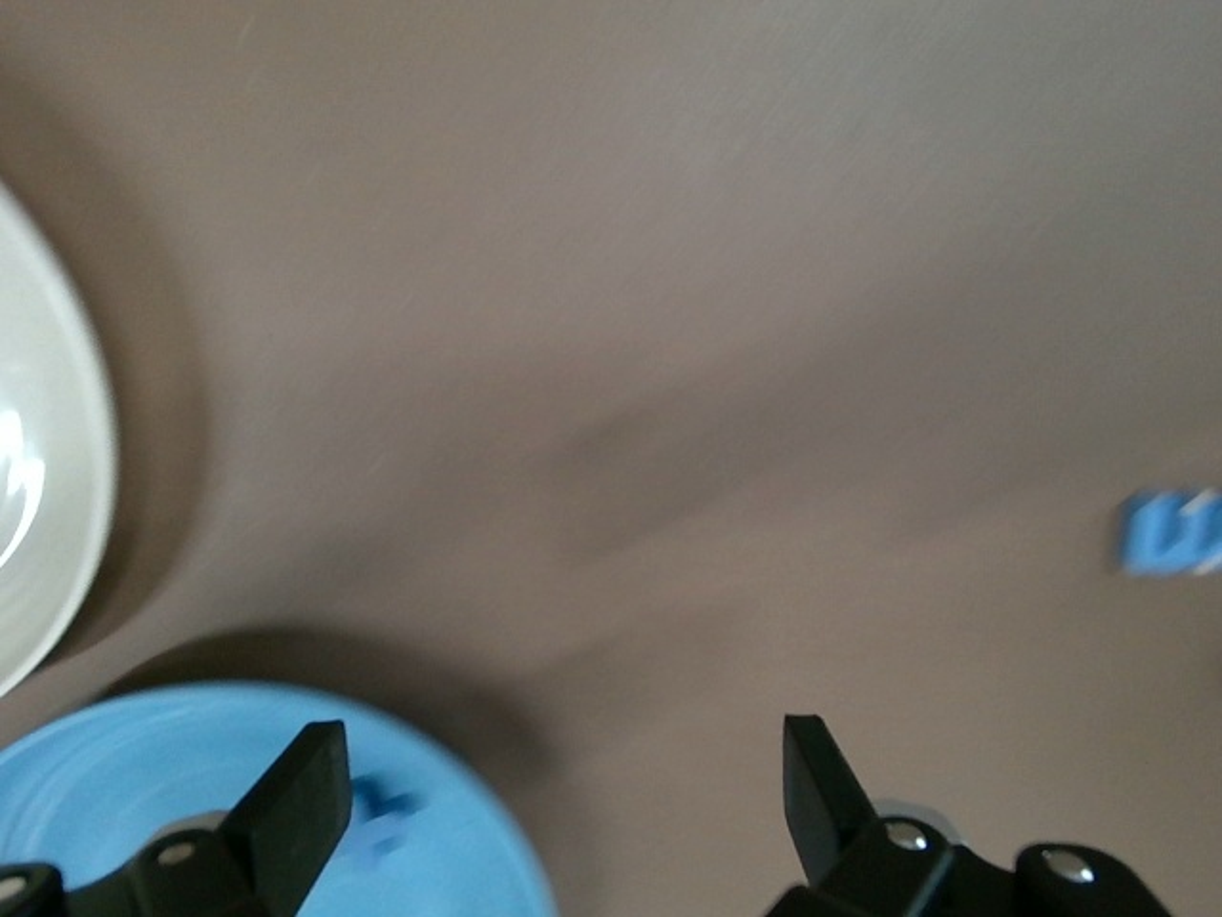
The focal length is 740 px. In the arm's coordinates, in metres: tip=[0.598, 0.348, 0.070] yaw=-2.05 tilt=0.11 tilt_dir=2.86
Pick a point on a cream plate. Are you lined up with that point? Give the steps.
Cream plate: pixel (58, 415)
Going straight down, the gripper lands at: (573, 594)
Gap right in the image: about -0.145 m
Gap up in the image: about 0.063 m
Image right, in the arm's axes = (cos(yaw), sin(yaw)) = (cos(-2.05), sin(-2.05)) = (-0.461, -0.887)
Image up, in the arm's axes = (-sin(yaw), cos(yaw)) = (0.887, -0.461)
Move = gap right * image right + gap up * image up = -0.145 * (-0.461, -0.887) + 0.063 * (0.887, -0.461) = (0.123, 0.100) m
New position = tip + move = (0.598, 0.348) + (0.123, 0.100) = (0.721, 0.448) m
Distance to move = sqrt(0.123^2 + 0.100^2) = 0.159 m
Lined up (within 0.02 m)? 0.159 >= 0.02, so no
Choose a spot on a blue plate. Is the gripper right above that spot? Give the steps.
Blue plate: pixel (125, 768)
Going straight down, the gripper lands at: (573, 594)
Gap right in the image: about -0.144 m
Gap up in the image: about -0.050 m
Image right, in the arm's axes = (cos(yaw), sin(yaw)) = (cos(-2.05), sin(-2.05)) = (-0.461, -0.887)
Image up, in the arm's axes = (-sin(yaw), cos(yaw)) = (0.887, -0.461)
Move = gap right * image right + gap up * image up = -0.144 * (-0.461, -0.887) + (-0.050) * (0.887, -0.461) = (0.022, 0.151) m
New position = tip + move = (0.598, 0.348) + (0.022, 0.151) = (0.620, 0.499) m
Distance to move = sqrt(0.022^2 + 0.151^2) = 0.153 m
Lined up (within 0.02 m)? 0.153 >= 0.02, so no
